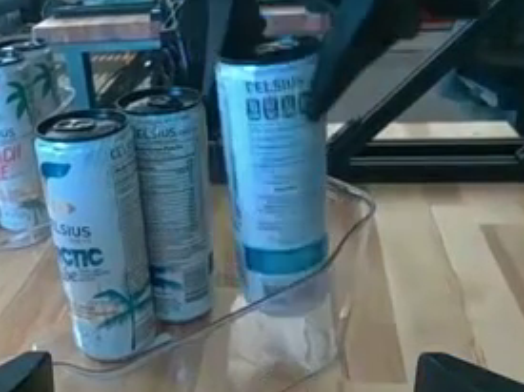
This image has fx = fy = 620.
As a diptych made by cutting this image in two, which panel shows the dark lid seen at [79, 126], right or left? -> left
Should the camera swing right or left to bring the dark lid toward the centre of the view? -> left
